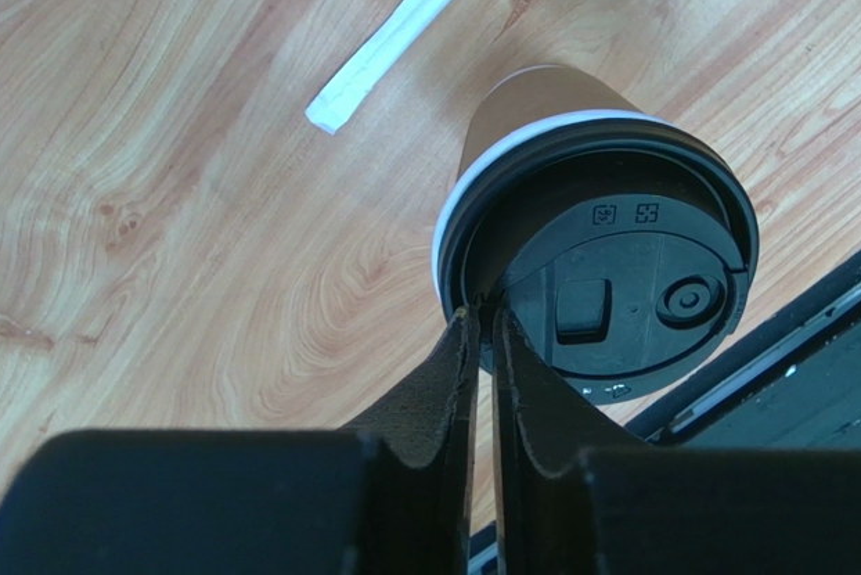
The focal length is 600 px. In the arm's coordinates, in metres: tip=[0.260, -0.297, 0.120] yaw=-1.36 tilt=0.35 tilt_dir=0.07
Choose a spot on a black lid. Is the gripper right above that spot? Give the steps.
Black lid: at (602, 227)
Going straight down, the gripper lands at: (485, 300)
Gap right in the image ≈ 0.028 m
Gap up in the image ≈ 0.024 m
Image right, in the arm's axes = (cos(yaw), sin(yaw)) = (cos(-1.36), sin(-1.36)) = (0.209, -0.978)
Image up, in the arm's axes = (-sin(yaw), cos(yaw)) = (0.978, 0.209)
Move = gap right × image right + gap up × image up = 0.028 × (0.209, -0.978) + 0.024 × (0.978, 0.209) = (0.029, -0.022) m
Target = tip + move = (0.260, -0.297) + (0.029, -0.022) = (0.289, -0.319) m
Distance to move = √(0.029² + (-0.022)²) = 0.036 m
Lined up (within 0.02 m)? 0.036 ≥ 0.02, so no
